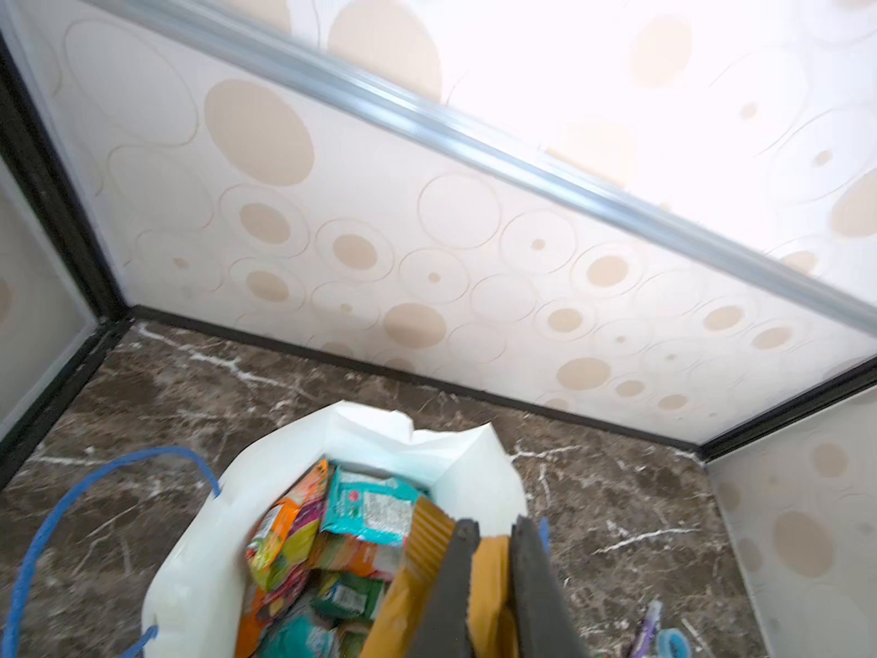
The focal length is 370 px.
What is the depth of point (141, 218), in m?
0.466
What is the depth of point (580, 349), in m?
0.665
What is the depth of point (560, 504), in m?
0.651
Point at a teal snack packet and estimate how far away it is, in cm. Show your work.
Position in the image: (370, 504)
Endpoints: (362, 539), (377, 478)
Apparent size = sqrt((377 - 362)^2 + (539 - 478)^2) = 63 px
Physical size: about 7.6 cm
Depth = focal length * physical size / apparent size = 370 * 7.6 / 63 = 44.6 cm
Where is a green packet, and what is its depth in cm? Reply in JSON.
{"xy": [351, 596], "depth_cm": 40.8}
